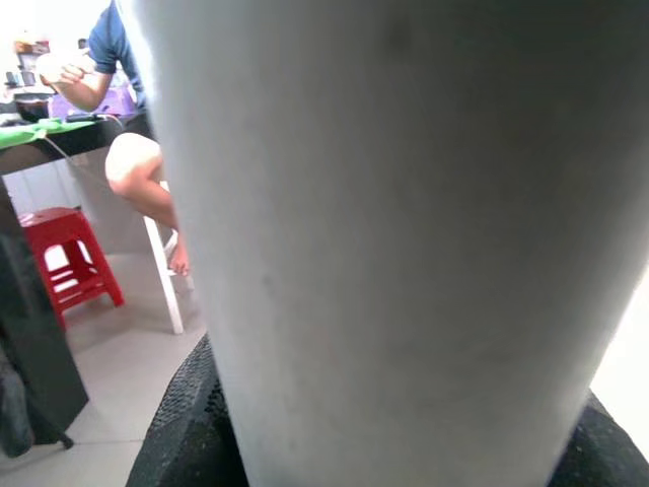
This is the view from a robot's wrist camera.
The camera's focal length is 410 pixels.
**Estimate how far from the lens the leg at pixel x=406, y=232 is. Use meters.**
It's 0.046 m away.

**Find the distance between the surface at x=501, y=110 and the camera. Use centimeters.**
It's about 4.1 cm away.

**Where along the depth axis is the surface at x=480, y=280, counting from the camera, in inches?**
I'd estimate 1.9 in.

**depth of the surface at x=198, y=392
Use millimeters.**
Around 65 mm.

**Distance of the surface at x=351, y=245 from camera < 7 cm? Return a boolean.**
True

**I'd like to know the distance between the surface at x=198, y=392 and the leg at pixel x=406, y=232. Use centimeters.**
Straight line: 4.3 cm.

